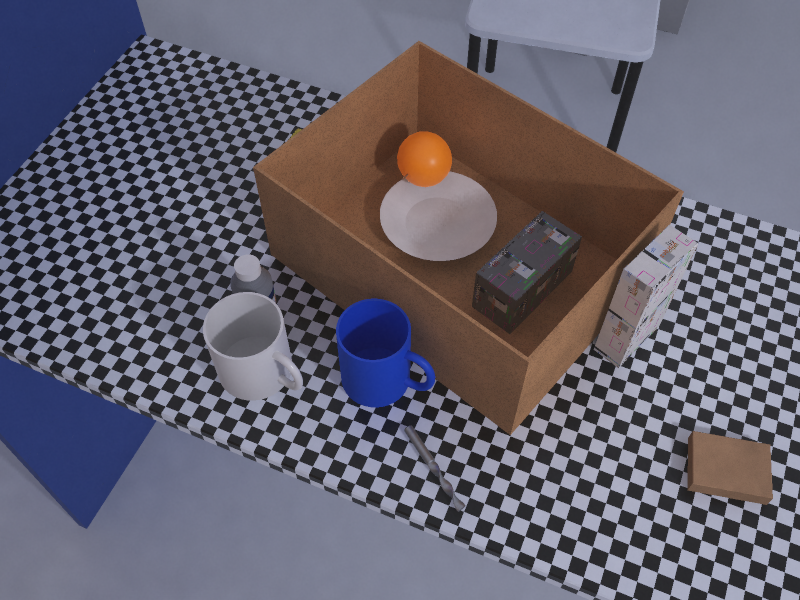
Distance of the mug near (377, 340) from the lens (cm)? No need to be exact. 104
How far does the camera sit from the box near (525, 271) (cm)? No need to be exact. 103
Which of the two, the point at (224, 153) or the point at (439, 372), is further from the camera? point at (224, 153)
